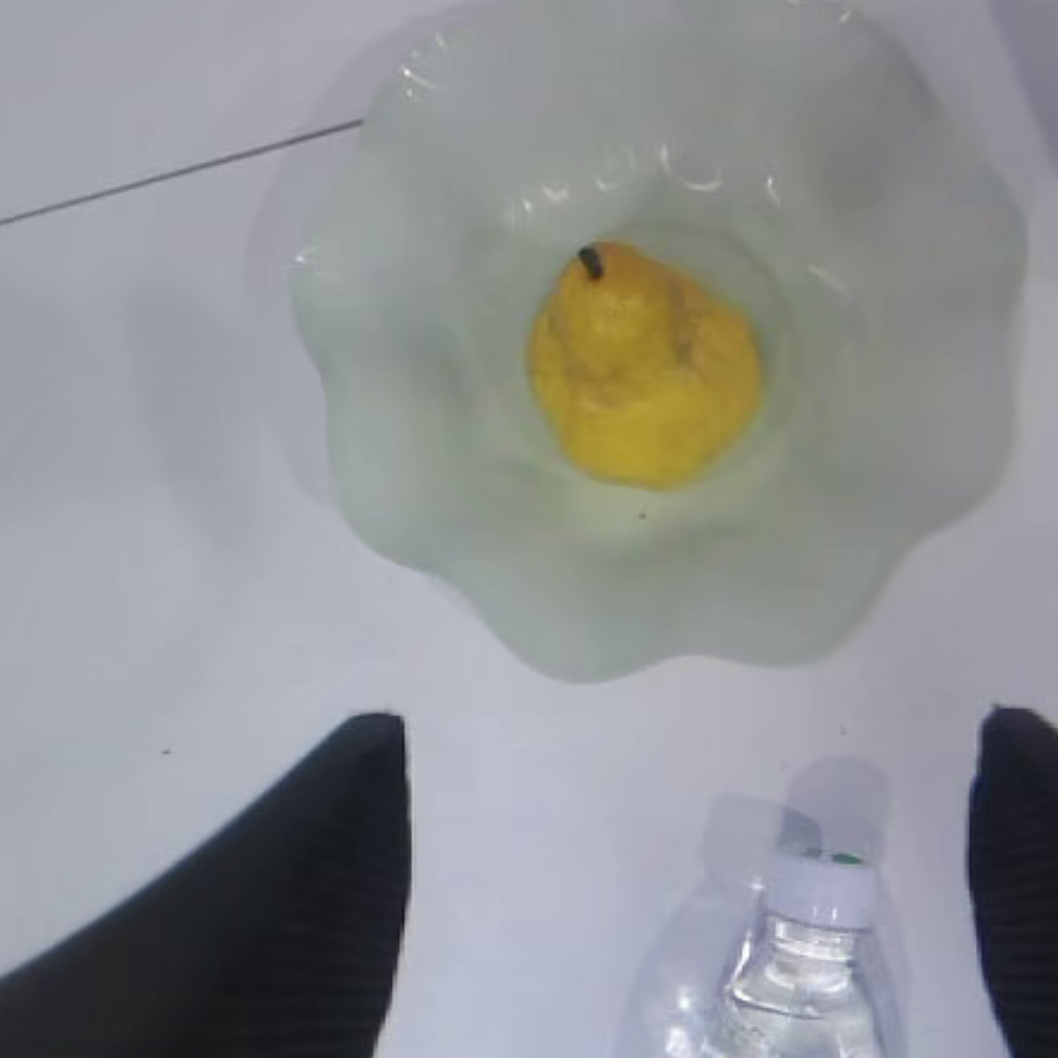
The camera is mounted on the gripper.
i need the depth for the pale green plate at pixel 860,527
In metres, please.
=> Roughly 0.355m.
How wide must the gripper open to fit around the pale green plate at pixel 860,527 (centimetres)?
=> Roughly 21.0cm.
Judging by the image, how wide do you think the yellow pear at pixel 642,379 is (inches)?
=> Roughly 2.8in.
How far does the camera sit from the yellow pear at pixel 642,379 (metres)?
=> Roughly 0.329m.
